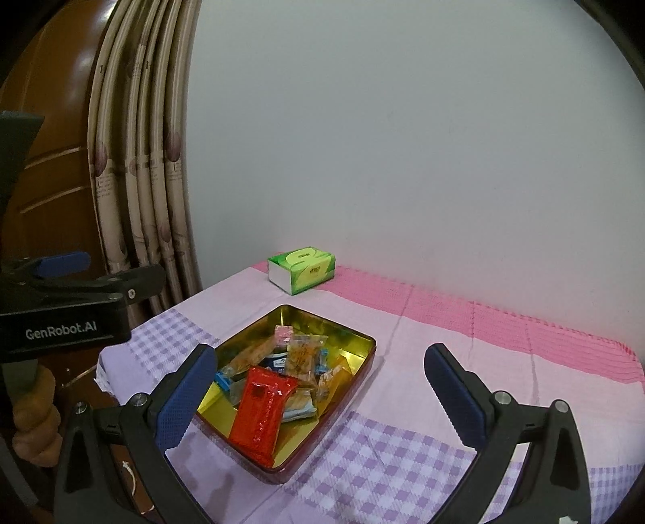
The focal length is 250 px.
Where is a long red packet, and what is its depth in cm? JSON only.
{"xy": [262, 411], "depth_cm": 23.9}
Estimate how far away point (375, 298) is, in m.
0.539
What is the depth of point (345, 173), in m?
0.578
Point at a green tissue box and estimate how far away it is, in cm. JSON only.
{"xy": [302, 268], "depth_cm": 53.4}
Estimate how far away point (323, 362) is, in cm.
34.0
